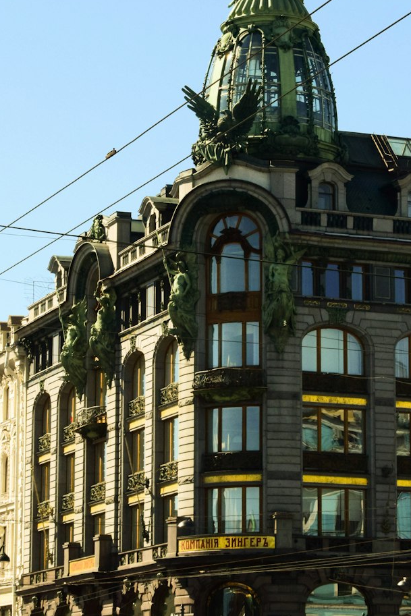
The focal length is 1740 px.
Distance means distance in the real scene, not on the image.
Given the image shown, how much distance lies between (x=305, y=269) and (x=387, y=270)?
149 inches

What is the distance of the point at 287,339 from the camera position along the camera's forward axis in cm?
7147

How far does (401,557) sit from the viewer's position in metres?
71.7

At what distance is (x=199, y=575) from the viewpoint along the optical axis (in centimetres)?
7062

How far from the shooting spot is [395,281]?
243 feet

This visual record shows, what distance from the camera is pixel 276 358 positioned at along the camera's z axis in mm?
71377

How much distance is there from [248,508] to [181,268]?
410 inches

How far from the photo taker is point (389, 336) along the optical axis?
73488 mm

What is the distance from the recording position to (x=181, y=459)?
72923mm

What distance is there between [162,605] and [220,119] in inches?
839

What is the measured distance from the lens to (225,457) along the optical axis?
235 ft

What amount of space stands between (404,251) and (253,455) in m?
11.0

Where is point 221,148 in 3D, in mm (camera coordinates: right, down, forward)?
(681, -6741, 73004)

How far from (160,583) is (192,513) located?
3.83 m

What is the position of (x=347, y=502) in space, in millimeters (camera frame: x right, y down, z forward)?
(5851, 8018, 71825)

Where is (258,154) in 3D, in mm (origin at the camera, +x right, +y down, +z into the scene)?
(2405, -6944, 78150)

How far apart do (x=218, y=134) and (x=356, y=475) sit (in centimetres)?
1539

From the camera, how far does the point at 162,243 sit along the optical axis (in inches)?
2973
